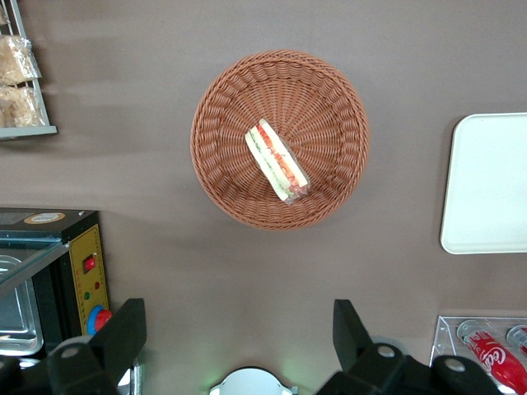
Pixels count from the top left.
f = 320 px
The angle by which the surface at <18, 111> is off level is 17 deg.
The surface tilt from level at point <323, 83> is 65 deg.
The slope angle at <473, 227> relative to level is 0 deg.
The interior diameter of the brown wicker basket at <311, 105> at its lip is 27.3 cm.
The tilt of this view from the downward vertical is 15 deg.
